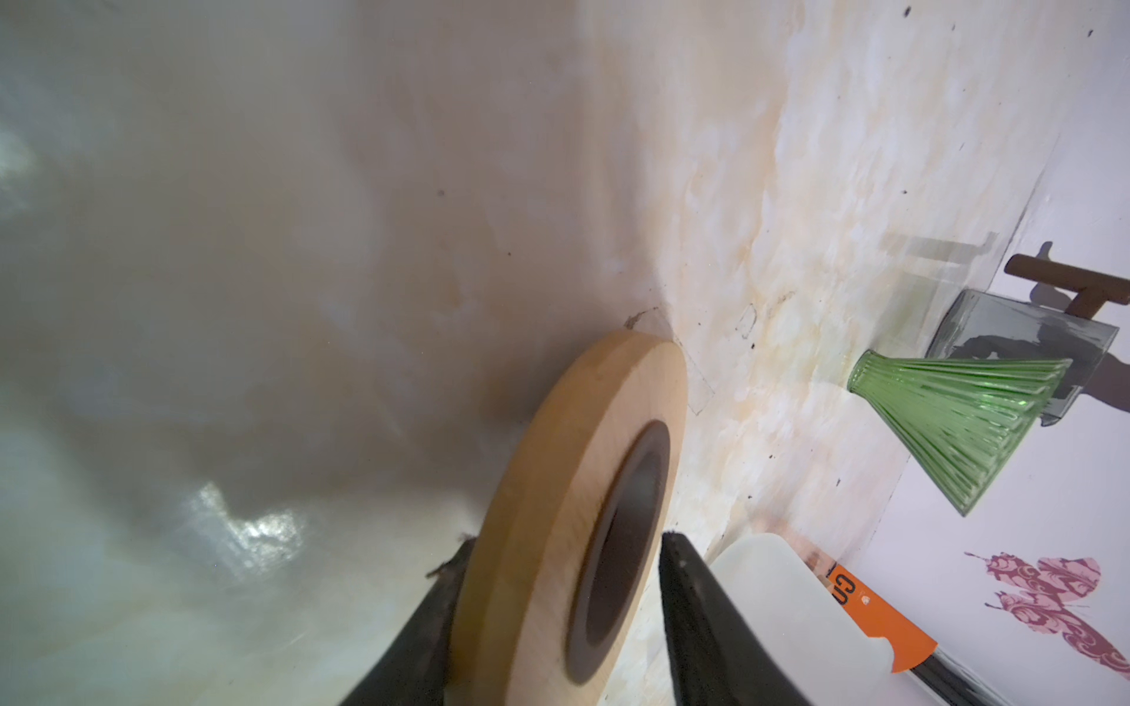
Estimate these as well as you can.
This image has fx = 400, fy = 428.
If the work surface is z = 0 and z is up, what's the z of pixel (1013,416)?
7.5cm
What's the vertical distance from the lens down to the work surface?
7.9cm
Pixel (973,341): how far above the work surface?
2.7cm
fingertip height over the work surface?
2.9cm
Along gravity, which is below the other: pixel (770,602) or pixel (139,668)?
pixel (139,668)
